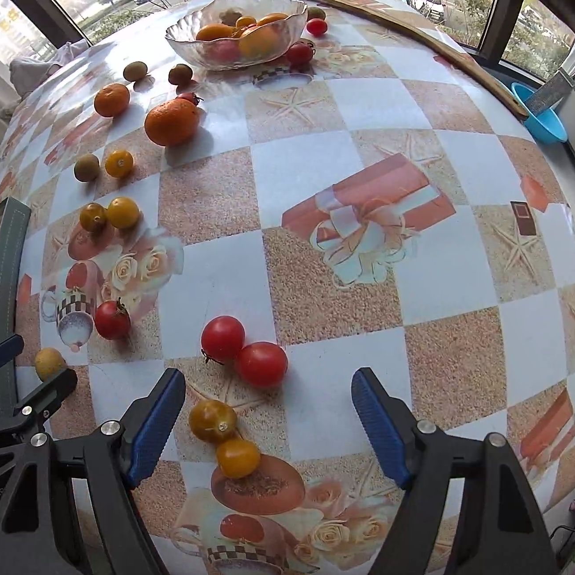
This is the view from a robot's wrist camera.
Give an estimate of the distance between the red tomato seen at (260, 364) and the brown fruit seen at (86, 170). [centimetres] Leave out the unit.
20.1
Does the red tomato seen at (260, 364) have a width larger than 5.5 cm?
No
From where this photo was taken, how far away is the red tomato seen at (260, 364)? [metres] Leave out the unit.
0.118
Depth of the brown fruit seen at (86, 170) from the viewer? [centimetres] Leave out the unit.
16.5
